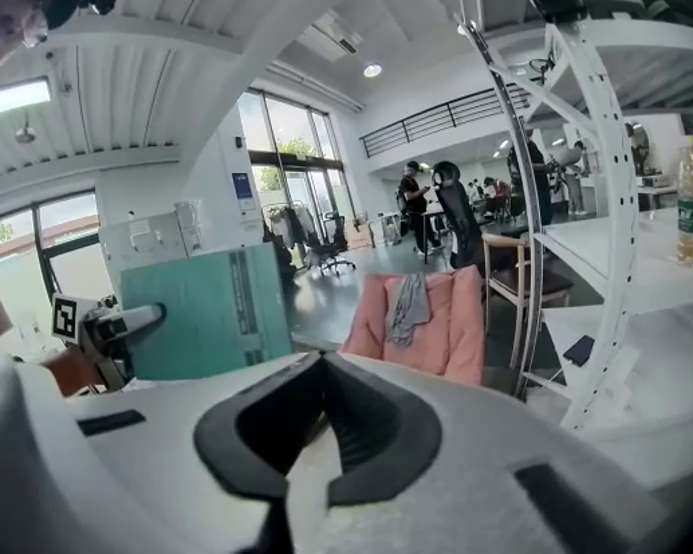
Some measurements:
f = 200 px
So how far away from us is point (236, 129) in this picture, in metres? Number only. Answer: 2.719
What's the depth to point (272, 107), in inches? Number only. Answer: 144.3
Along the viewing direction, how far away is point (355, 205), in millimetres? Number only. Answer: 6002
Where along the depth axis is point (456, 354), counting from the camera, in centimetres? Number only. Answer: 81.7
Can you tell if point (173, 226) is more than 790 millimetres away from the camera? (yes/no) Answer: yes
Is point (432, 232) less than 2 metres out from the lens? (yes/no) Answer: no
